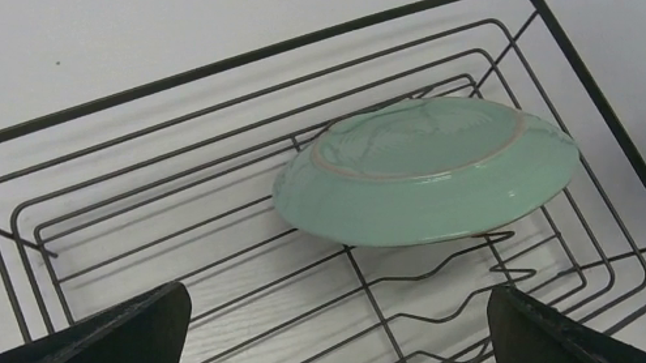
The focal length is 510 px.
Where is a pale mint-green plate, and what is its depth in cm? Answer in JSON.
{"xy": [407, 173], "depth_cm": 27.4}
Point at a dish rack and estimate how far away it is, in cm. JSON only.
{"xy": [332, 355], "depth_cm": 37.8}
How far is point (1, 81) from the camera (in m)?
0.38
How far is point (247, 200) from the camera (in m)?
0.40
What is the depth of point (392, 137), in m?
0.32
